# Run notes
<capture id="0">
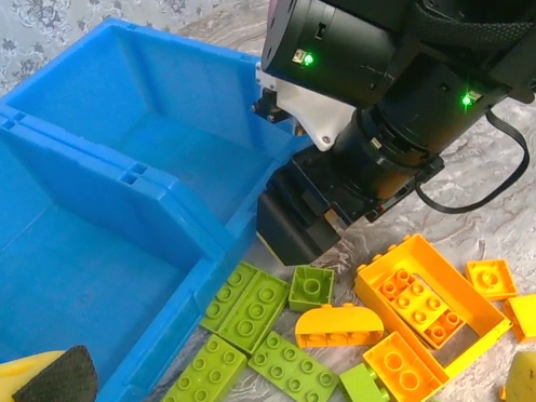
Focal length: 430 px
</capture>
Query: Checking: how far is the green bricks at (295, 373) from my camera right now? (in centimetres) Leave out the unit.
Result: 30.6
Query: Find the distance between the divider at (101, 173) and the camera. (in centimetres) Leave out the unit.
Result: 31.1
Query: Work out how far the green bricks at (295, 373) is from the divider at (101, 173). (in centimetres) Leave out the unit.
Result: 20.2
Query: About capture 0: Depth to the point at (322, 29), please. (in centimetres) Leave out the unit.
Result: 19.1
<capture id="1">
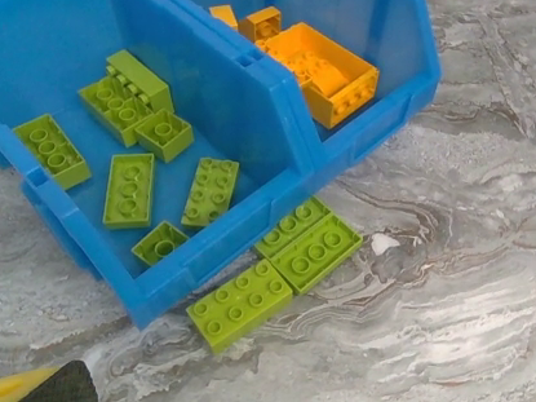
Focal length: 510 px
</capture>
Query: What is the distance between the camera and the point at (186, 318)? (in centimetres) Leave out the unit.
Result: 35.3
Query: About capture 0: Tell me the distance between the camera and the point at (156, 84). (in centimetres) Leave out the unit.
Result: 46.8
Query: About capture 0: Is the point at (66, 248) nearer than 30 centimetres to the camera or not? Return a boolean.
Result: false
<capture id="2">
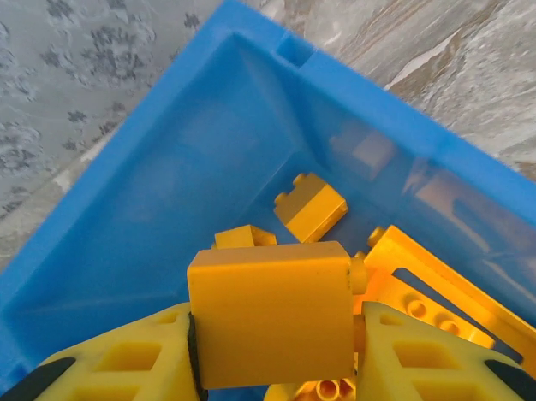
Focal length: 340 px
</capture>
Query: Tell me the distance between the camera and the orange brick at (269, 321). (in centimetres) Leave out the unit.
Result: 8.0
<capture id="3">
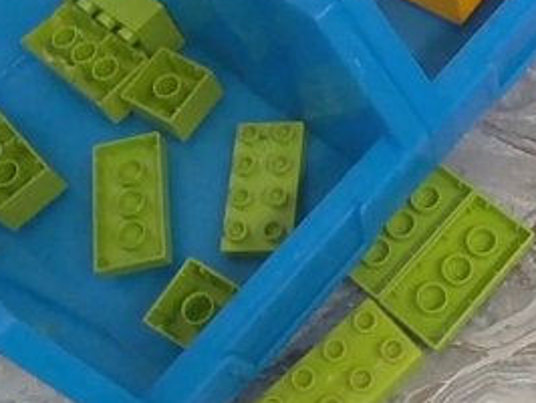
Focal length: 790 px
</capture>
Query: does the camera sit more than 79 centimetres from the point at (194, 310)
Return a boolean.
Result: false
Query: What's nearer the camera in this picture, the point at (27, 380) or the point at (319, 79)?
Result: point at (319, 79)
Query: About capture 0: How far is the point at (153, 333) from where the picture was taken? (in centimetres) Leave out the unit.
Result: 28.8
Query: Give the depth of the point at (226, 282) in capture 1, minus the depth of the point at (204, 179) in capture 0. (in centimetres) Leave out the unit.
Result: -9.6
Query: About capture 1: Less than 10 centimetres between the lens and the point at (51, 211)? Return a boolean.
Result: false
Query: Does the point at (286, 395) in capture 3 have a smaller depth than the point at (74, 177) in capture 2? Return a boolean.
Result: false
